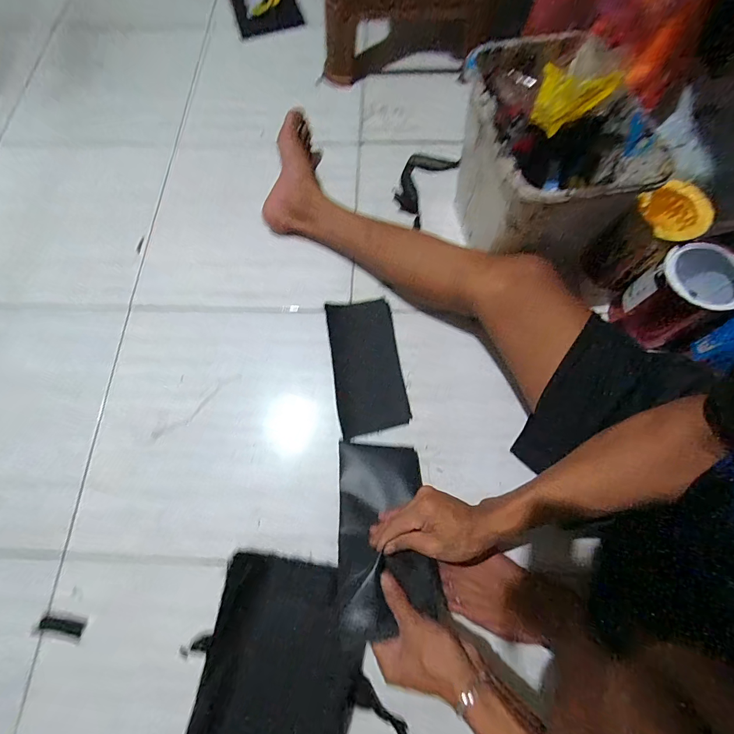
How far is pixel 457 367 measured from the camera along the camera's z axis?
1.947 feet

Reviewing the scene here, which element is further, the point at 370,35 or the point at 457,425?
the point at 370,35

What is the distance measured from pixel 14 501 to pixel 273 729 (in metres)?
0.48

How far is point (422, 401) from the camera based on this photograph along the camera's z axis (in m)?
0.58

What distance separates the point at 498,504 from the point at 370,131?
72.7cm

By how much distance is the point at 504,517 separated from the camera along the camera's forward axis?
0.39m

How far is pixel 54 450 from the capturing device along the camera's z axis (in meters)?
0.57

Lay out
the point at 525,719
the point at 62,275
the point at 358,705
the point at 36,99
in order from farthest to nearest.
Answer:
the point at 36,99
the point at 62,275
the point at 358,705
the point at 525,719

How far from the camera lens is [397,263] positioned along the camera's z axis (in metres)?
0.59

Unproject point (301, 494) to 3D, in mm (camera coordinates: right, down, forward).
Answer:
(-98, 192, 543)

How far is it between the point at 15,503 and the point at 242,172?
2.236ft

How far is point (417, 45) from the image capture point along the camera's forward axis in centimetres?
81.2

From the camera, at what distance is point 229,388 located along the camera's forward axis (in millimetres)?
604

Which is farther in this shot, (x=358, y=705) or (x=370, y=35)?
(x=370, y=35)

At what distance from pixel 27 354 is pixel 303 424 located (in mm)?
483

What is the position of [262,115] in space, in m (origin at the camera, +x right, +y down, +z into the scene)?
(-0.226, -0.544, 0.784)

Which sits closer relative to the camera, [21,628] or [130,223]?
[21,628]

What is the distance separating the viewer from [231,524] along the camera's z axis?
0.53 meters

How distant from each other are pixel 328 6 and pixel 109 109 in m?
0.51

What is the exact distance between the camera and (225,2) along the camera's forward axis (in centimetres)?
83.7

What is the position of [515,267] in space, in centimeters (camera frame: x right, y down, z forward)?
(19.8, -13.2, 48.2)

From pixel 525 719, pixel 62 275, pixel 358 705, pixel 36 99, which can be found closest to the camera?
pixel 525 719

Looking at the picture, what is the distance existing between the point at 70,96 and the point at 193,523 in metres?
0.91
